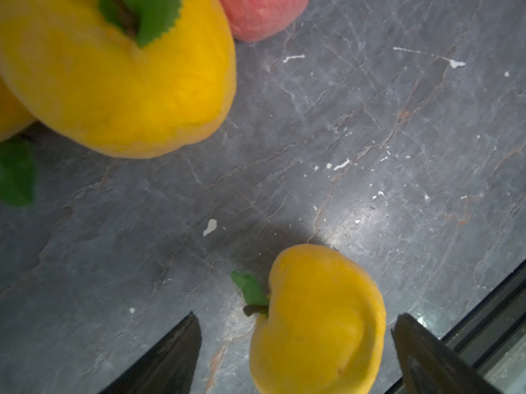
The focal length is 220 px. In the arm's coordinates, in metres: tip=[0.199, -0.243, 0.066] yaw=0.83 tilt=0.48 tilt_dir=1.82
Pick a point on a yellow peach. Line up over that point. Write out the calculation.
Yellow peach: pixel (319, 327)
Going straight down, the gripper lands at: (296, 324)
Offset right in the image ≈ 0.009 m
Offset up in the image ≈ 0.001 m
Image right, in the arm's axes = (cos(yaw), sin(yaw)) = (cos(0.83), sin(0.83)) = (0.675, 0.738)
Image up, in the arm's axes = (-sin(yaw), cos(yaw)) = (-0.738, 0.675)
Move = offset right × image right + offset up × image up = 0.009 × (0.675, 0.738) + 0.001 × (-0.738, 0.675) = (0.005, 0.007) m
Target = tip + move = (0.199, -0.243) + (0.005, 0.007) = (0.204, -0.236) m
Length of the move = √(0.005² + 0.007²) = 0.009 m
Lined up before the move (within 0.02 m)? 0.009 < 0.02, so yes
